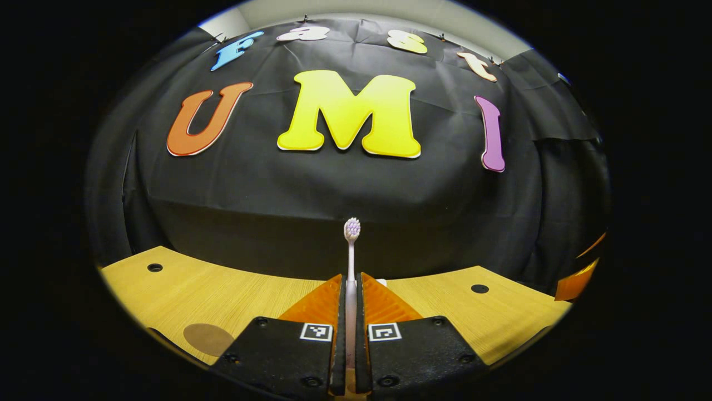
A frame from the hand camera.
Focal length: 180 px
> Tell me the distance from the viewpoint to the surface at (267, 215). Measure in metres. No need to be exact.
0.36 m.
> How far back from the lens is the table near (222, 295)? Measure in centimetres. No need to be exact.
22 cm.
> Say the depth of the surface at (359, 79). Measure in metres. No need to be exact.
0.38 m.
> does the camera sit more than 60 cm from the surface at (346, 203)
Nope.
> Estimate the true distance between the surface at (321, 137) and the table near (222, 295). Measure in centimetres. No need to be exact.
45 cm.
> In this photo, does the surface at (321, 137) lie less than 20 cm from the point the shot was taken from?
Nope.
